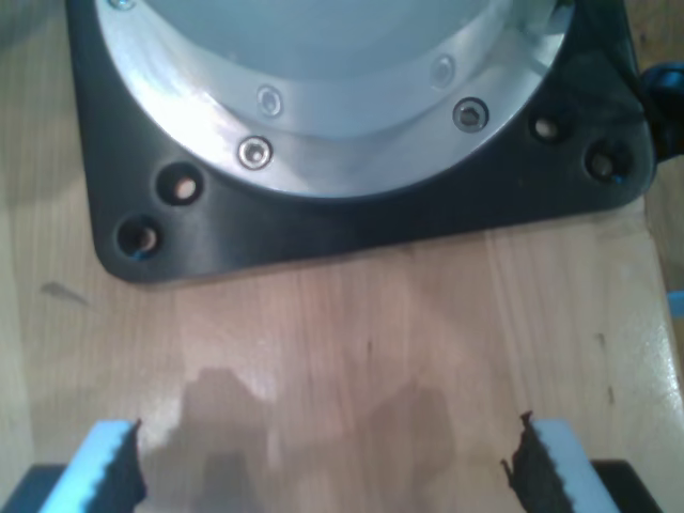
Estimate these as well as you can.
<question>Please compute the straight-line distance between the point at column 179, row 179 and the point at column 199, row 56. In centimetres, please. Digits only.</question>
<answer>7.3</answer>
<question>Please compute the straight-line distance between the point at column 115, row 355 and the wooden table at column 343, row 343. In centimetres, please. Digits only.</question>
<answer>6.1</answer>
<question>Please compute the straight-line distance between the point at column 31, row 154 and the black base plate at column 354, row 214. In centimetres, please. Digits only.</question>
<answer>9.3</answer>
<question>Please compute the straight-line distance between the point at column 138, row 416 and the point at column 399, row 445. In centimetres, please. Digits only.</question>
<answer>6.9</answer>
<question>Estimate how far from the lens the point at column 31, row 154 is. In centimetres, please. Digits only.</question>
<answer>18.1</answer>
<question>How far off is the point at column 399, row 445 from whoever took this picture? In centimetres, please. Digits only.</question>
<answer>16.9</answer>
<question>What is the depth value of the black base plate at column 354, row 214? In centimetres, please. Digits only.</question>
<answer>15.7</answer>
<question>Where along the depth axis is the wooden table at column 343, row 343, counting from the camera? In centimetres, please. Digits only.</question>
<answer>17.2</answer>
